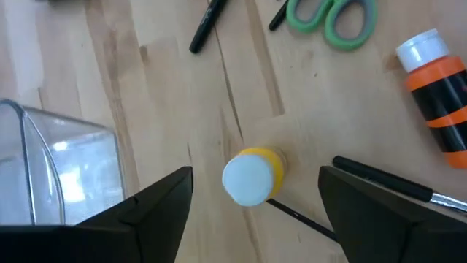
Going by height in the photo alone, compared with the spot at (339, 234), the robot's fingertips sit higher.
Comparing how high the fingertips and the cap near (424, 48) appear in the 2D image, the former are lower.
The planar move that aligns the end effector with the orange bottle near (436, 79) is 12.7 centimetres to the right and 3.6 centimetres up.
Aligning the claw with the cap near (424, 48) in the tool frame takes 12.3 centimetres to the right and 5.5 centimetres up.
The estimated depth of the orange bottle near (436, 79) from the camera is 16.0 centimetres.
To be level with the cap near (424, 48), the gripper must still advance 7.9 centimetres.
